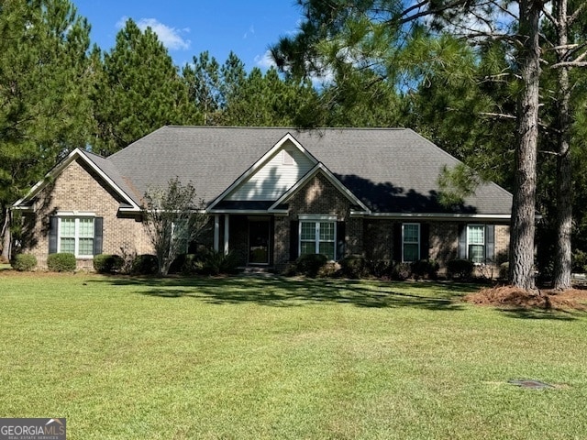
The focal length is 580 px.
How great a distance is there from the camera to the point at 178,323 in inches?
402

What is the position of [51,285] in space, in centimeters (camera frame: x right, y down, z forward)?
(-710, 193, 1717)

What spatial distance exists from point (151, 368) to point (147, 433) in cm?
216

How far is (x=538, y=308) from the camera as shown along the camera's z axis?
13.0 m

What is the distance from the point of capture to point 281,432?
4.67 meters

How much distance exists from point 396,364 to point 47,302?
8.88 m

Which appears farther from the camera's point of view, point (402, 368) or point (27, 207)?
point (27, 207)

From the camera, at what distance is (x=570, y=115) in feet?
53.2

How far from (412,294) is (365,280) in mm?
4924

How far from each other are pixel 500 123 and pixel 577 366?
12.0 meters

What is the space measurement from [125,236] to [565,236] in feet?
52.3

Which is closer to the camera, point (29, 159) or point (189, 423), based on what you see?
point (189, 423)

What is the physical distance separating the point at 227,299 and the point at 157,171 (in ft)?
45.2

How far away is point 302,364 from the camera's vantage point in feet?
23.2

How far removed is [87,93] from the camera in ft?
110

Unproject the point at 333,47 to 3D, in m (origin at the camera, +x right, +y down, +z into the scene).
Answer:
(0.73, -3.18, 10.77)

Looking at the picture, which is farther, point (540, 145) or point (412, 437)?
point (540, 145)

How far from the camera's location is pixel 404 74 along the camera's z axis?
10727mm

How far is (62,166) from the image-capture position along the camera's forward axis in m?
23.3

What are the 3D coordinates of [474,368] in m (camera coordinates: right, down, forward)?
(2.16, 1.76, 6.96)

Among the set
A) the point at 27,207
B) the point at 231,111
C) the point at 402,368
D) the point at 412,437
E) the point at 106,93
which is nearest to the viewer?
the point at 412,437

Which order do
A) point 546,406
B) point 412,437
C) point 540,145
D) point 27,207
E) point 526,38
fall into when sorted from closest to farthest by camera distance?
point 412,437
point 546,406
point 526,38
point 540,145
point 27,207

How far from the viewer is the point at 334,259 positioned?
22.9m
